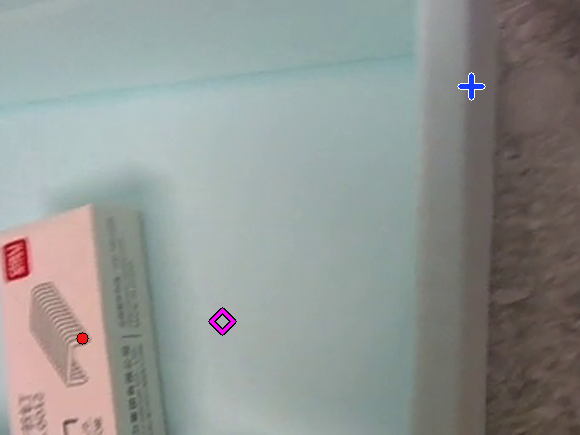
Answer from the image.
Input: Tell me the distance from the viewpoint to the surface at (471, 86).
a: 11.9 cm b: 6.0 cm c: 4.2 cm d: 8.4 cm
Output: d
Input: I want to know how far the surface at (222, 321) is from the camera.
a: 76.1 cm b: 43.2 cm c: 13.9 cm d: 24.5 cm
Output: c
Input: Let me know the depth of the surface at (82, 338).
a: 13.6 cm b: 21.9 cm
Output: a
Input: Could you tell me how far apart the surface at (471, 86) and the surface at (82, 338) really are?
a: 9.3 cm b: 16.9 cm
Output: a
